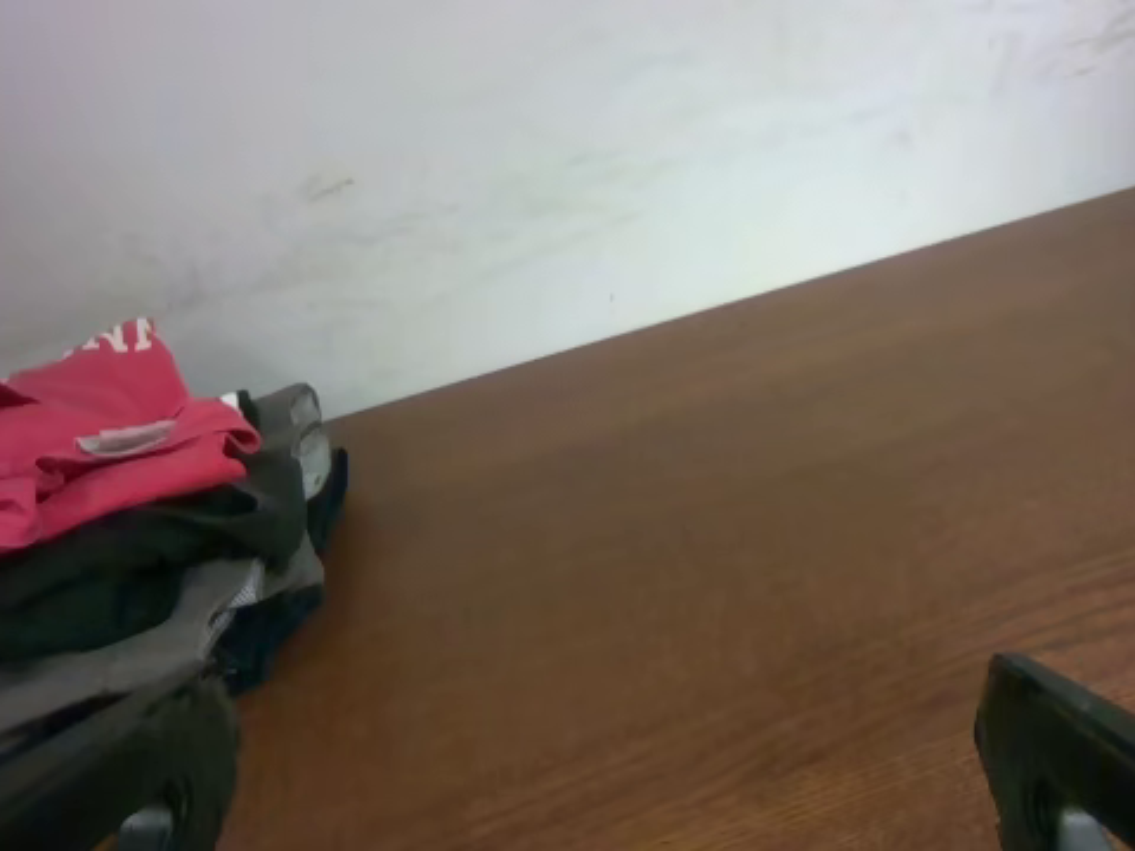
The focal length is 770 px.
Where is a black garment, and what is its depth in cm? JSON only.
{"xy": [76, 592], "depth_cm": 32.5}
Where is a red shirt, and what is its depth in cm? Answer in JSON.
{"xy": [72, 440], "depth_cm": 35.8}
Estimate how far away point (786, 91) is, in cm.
58.8
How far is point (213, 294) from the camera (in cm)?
55.5
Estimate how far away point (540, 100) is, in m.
0.550
